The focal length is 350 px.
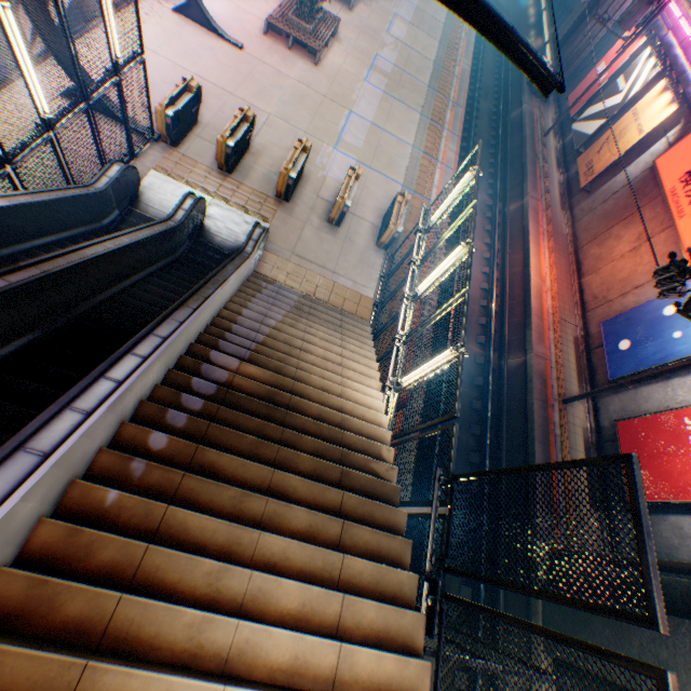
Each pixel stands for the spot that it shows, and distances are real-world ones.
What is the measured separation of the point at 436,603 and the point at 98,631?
3.35m

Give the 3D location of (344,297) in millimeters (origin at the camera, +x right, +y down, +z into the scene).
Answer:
(-18, -1601, 11516)

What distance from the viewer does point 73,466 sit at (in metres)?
3.33

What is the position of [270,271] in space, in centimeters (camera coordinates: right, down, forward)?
(-236, -233, 1088)

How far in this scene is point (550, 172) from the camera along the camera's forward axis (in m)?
20.7

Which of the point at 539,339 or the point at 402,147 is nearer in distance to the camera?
the point at 539,339

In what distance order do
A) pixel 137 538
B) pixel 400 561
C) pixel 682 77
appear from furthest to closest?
pixel 682 77, pixel 400 561, pixel 137 538

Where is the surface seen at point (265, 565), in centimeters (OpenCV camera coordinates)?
(-87, 237, 373)

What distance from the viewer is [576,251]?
57.9ft

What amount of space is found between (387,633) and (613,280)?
55.3ft

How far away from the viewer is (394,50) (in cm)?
1980

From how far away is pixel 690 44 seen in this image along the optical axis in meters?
16.3

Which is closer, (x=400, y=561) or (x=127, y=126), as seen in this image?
(x=400, y=561)

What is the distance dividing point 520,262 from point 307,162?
11056 millimetres

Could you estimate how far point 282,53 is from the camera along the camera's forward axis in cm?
1577

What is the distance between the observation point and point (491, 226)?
1823 centimetres

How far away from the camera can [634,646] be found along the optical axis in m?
7.54

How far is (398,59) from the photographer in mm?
19516

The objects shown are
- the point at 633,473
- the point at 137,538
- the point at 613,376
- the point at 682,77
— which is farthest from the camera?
the point at 682,77

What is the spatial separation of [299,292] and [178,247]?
141 inches

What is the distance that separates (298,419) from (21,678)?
3.84 metres

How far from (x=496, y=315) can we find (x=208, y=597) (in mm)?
15389

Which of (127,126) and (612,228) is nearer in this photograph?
(127,126)
